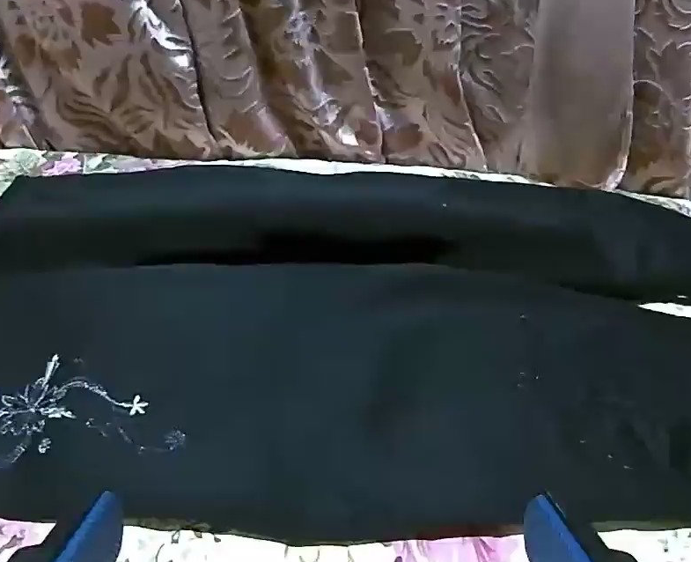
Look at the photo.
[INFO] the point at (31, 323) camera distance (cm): 29.6
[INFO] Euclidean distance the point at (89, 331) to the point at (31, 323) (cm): 4.6
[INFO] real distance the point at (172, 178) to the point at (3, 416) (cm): 25.5
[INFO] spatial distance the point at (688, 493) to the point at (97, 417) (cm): 30.9
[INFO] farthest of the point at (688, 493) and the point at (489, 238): point at (489, 238)
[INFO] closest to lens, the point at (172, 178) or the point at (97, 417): point at (97, 417)
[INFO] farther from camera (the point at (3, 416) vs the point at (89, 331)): point at (89, 331)
